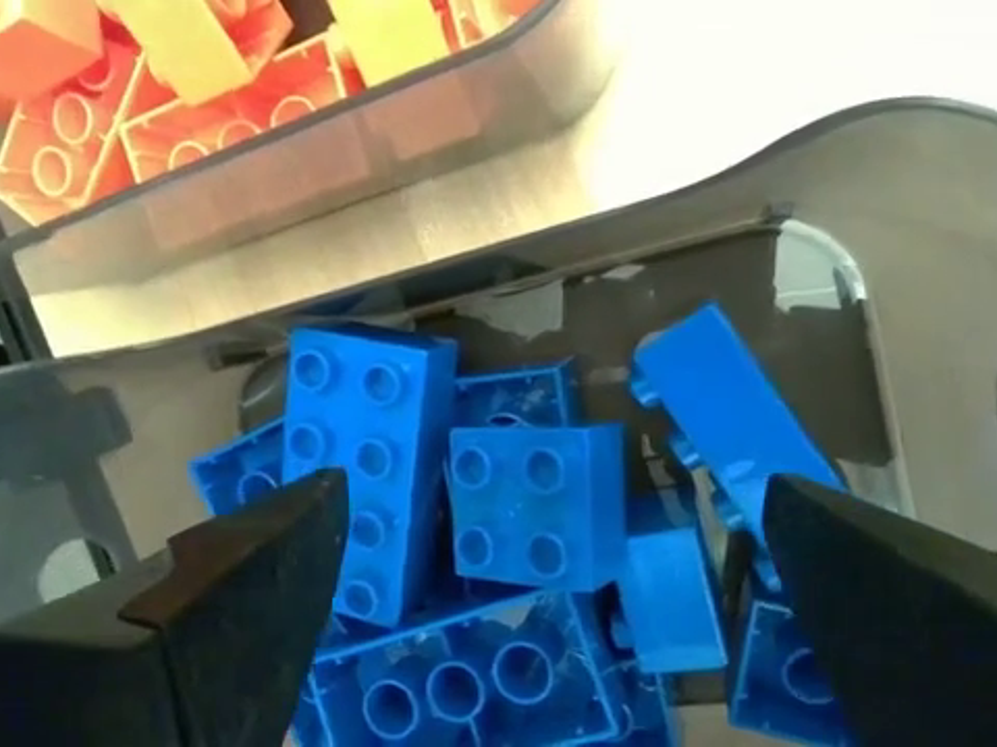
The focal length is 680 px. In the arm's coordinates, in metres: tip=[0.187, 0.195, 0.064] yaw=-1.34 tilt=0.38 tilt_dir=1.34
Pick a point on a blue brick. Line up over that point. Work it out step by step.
Blue brick: at (698, 376)
Spot straight below the gripper: (595, 456)
Gap right in the image ≈ 0.018 m
Gap up in the image ≈ 0.013 m
Image right, in the arm's axes = (cos(yaw), sin(yaw)) = (cos(-1.34), sin(-1.34)) = (0.229, -0.973)
Image up, in the arm's axes = (-sin(yaw), cos(yaw)) = (0.973, 0.229)
Move = gap right * image right + gap up * image up = 0.018 * (0.229, -0.973) + 0.013 * (0.973, 0.229) = (0.017, -0.015) m
Target = tip + move = (0.187, 0.195) + (0.017, -0.015) = (0.204, 0.180) m
Distance to move = sqrt(0.017^2 + (-0.015)^2) = 0.023 m
Lined up before the move (within 0.02 m)? 0.023 >= 0.02, so no
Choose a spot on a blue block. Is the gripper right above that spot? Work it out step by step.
Blue block: at (370, 376)
Spot straight below the gripper: (595, 456)
Gap right in the image ≈ -0.047 m
Gap up in the image ≈ 0.012 m
Image right, in the arm's axes = (cos(yaw), sin(yaw)) = (cos(-1.34), sin(-1.34)) = (0.229, -0.973)
Image up, in the arm's axes = (-sin(yaw), cos(yaw)) = (0.973, 0.229)
Move = gap right * image right + gap up * image up = -0.047 * (0.229, -0.973) + 0.012 * (0.973, 0.229) = (0.001, 0.048) m
Target = tip + move = (0.187, 0.195) + (0.001, 0.048) = (0.188, 0.243) m
Distance to move = sqrt(0.001^2 + 0.048^2) = 0.048 m
Lined up (within 0.02 m)? 0.048 >= 0.02, so no
